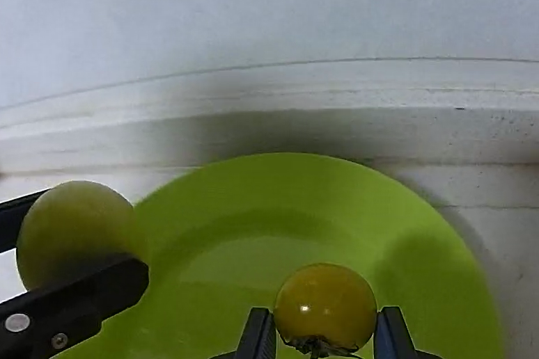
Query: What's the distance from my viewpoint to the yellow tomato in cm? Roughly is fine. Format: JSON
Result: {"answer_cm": 11}
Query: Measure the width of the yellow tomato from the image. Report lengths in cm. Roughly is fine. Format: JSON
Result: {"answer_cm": 3}
